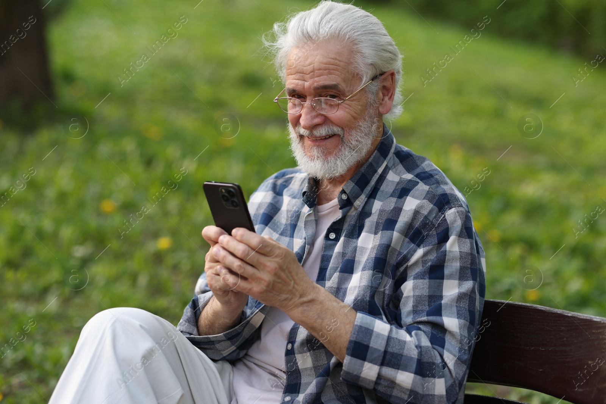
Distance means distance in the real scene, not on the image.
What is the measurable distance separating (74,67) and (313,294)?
740cm

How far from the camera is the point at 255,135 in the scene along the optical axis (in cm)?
604

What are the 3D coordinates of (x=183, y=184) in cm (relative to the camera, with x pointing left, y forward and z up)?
(104, 494, 15)

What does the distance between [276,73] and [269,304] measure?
119 cm

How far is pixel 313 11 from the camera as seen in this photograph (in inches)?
85.4

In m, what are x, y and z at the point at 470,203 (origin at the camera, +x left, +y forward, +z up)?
(-1.50, 5.09, -0.02)

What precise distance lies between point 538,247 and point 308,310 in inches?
131

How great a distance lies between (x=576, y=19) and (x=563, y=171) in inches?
439

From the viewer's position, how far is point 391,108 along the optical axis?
232cm

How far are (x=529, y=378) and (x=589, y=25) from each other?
52.7 ft

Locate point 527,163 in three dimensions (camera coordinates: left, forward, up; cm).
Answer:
(-262, 661, 45)

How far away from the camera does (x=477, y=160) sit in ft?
19.9

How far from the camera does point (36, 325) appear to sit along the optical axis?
349 centimetres

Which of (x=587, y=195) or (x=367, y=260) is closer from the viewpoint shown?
(x=367, y=260)

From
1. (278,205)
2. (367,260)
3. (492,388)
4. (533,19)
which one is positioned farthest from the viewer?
(533,19)

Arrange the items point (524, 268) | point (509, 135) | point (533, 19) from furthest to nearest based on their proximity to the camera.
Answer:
point (533, 19) → point (509, 135) → point (524, 268)

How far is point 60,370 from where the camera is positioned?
10.3 ft

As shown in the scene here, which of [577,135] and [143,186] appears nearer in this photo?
[143,186]

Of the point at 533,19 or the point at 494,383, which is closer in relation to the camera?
the point at 494,383

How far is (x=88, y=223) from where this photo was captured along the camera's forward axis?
4.35 m

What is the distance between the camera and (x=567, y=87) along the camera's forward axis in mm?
10688

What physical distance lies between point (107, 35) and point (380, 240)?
9.25 meters

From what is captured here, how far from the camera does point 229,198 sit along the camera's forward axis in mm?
1797
